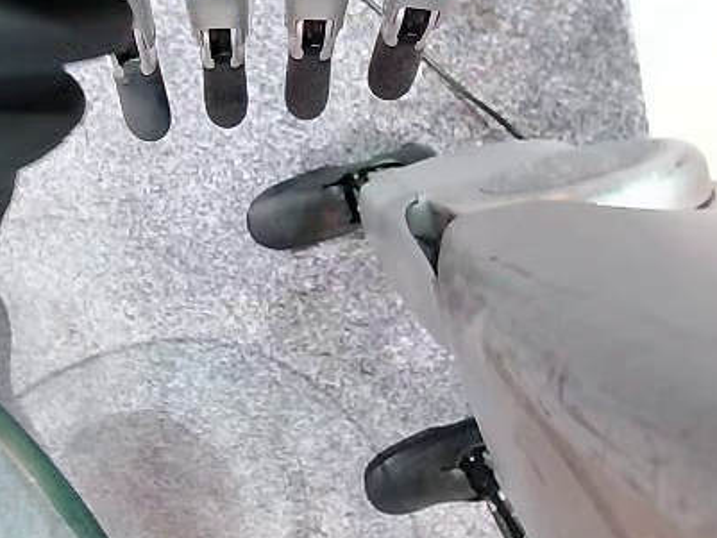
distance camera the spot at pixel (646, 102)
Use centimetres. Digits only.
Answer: 58.0
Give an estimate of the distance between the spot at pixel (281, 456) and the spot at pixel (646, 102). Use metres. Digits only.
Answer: 0.497
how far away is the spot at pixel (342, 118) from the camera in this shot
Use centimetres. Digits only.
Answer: 55.2
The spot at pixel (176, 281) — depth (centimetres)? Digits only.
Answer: 56.8
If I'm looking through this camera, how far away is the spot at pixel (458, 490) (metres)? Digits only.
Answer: 0.585
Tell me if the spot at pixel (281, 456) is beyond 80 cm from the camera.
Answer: No
